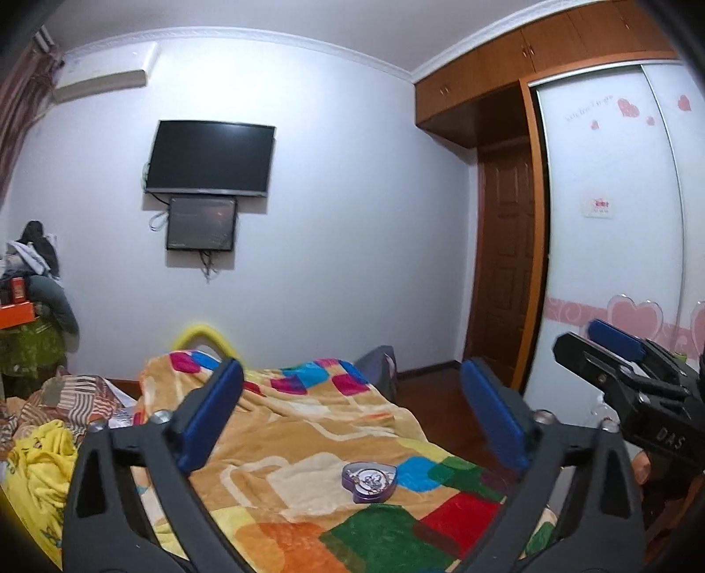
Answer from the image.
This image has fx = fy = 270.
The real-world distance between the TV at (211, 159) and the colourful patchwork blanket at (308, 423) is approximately 4.5 ft.
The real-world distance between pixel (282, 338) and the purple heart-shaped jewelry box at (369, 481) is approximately 4.3 ft.
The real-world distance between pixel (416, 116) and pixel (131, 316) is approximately 8.0 ft.
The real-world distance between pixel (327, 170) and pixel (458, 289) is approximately 4.8 ft.
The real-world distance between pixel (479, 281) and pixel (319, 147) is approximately 5.4 ft.
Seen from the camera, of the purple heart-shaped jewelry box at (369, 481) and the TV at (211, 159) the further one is the TV.
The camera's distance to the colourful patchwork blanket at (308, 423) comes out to 1.8 ft.
